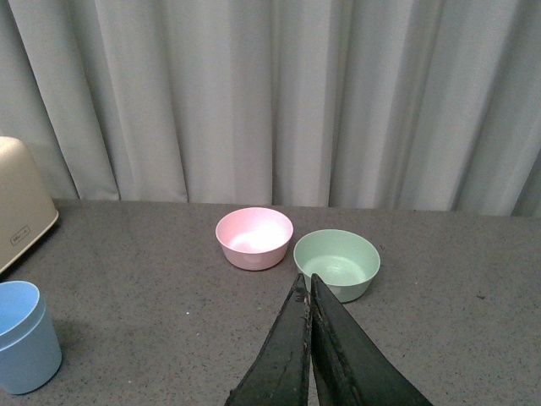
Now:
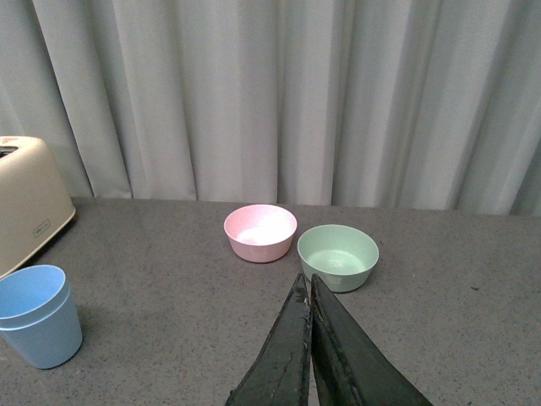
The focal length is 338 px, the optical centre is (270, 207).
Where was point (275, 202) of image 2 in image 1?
[270, 204]
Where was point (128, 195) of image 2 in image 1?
[115, 197]
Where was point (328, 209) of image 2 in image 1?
[325, 211]
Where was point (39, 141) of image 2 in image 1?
[16, 141]
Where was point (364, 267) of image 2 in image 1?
[365, 275]
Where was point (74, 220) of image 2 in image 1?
[57, 224]
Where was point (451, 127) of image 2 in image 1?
[455, 125]
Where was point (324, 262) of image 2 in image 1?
[322, 269]
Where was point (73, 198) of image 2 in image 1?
[56, 200]
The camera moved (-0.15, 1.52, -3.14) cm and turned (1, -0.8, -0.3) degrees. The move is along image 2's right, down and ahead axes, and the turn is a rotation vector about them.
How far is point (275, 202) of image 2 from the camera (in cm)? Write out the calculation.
Same point in image 1: (270, 204)
Lens distortion: small
Corrected for the turn = (270, 204) rotated by (-1, 0.8, 0.3) degrees = (275, 210)
Shift in y = 210 - 202 = 8 px, too small to triangulate
Depth by eye ≈ 71.5 cm
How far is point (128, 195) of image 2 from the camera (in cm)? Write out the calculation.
Same point in image 1: (115, 197)
Lens distortion: small
Corrected for the turn = (115, 197) rotated by (-1, 0.8, 0.3) degrees = (121, 202)
Shift in x = 121 - 128 = -7 px, too small to triangulate
Depth by eye ≈ 72.8 cm
